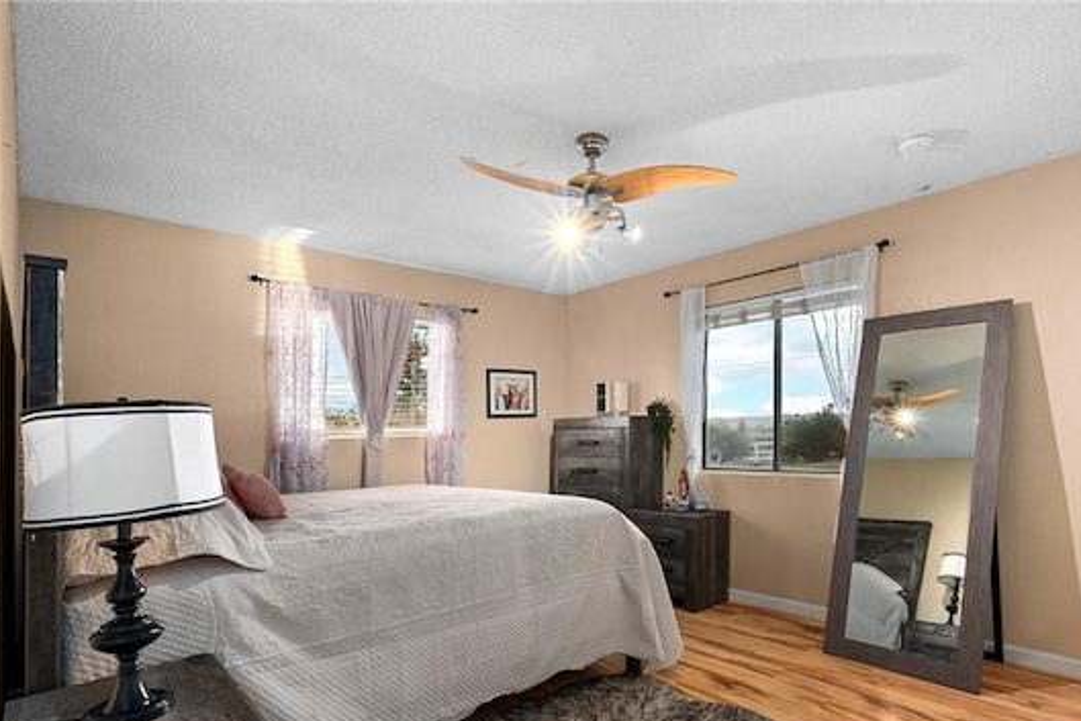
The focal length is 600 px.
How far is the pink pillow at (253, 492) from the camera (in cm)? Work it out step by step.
Edge pixels: (223, 464), (279, 519)
Actual span ≈ 35.2 cm
Apparent span = sqrt((279 - 223)^2 + (519 - 464)^2) = 78 px
Distance = focal length * actual span / apparent span = 600 * 35.2 / 78 = 270.8 cm
